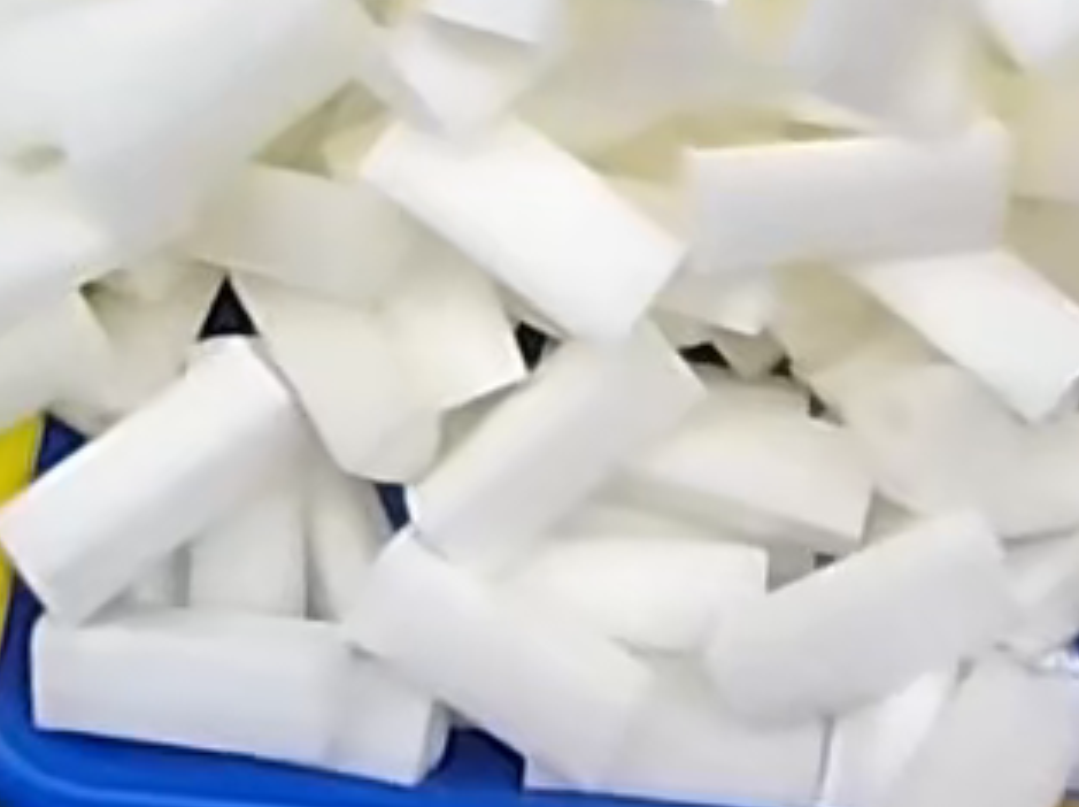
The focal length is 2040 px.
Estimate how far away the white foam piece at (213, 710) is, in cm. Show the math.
Opposite edges: (30, 652), (448, 718)
True size ≈ 6.4 cm
Size in the image = √((448 − 30)² + (718 − 652)²) = 423 px
Depth = focal length × true size ÷ size in the image = 2040 × 6.4 ÷ 423 = 30.9 cm
